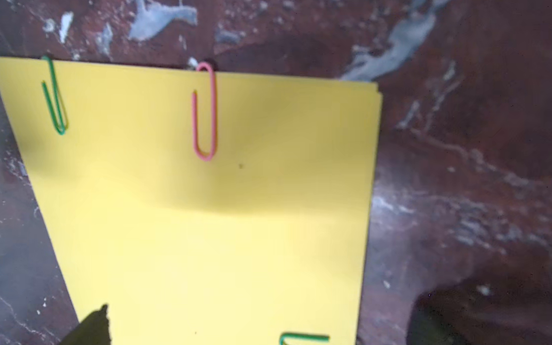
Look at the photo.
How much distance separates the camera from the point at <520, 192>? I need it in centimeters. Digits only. 7.7
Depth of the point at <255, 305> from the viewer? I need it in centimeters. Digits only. 12.7
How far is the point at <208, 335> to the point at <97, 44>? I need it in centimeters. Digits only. 11.5
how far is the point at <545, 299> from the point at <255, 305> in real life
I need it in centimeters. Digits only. 8.3
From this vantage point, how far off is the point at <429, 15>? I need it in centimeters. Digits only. 6.7
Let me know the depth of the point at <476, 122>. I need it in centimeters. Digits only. 7.3
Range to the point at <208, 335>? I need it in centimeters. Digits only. 14.8
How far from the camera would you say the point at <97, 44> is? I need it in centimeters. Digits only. 10.4
